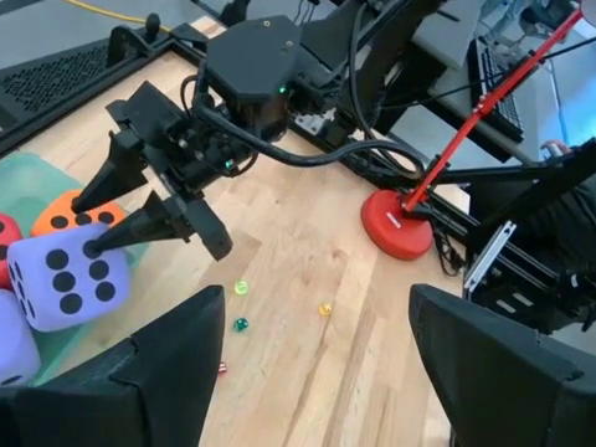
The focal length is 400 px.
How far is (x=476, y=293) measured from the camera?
910 millimetres

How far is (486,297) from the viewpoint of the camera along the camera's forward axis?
3.019ft

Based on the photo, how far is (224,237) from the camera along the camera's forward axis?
1.079 ft

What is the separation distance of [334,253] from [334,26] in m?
0.374

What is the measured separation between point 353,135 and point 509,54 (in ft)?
3.118

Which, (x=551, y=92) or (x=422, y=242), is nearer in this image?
(x=422, y=242)

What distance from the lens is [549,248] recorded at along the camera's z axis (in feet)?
4.766

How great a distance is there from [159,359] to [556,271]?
3.413 feet

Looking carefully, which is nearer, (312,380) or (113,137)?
(113,137)

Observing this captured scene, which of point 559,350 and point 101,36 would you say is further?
point 101,36

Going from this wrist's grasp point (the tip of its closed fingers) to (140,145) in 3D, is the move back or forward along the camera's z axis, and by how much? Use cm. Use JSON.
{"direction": "forward", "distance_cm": 24.6}

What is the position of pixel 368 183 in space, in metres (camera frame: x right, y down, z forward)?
(0.141, -0.082, 0.823)

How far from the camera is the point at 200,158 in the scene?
0.337m

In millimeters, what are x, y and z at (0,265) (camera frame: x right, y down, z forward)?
(-275, 38, 357)

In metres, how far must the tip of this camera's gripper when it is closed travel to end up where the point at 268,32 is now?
0.255

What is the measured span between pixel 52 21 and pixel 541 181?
2154 mm

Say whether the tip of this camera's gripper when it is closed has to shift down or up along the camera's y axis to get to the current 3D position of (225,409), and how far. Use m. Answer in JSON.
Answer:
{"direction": "down", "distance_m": 0.194}

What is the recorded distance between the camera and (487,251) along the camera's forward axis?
2.593 feet

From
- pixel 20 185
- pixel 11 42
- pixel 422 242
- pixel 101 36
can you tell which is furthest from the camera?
pixel 101 36

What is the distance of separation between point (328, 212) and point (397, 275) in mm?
164

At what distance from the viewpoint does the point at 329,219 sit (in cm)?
71.4

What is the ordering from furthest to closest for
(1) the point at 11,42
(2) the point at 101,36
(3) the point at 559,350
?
(2) the point at 101,36
(1) the point at 11,42
(3) the point at 559,350

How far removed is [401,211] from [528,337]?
70.7 centimetres

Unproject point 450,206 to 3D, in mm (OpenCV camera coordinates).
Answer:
(323, -36, 871)

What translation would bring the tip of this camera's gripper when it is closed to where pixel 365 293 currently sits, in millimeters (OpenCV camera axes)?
(103, 94, 546)

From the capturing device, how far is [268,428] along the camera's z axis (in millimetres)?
467

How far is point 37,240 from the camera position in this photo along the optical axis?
0.333m
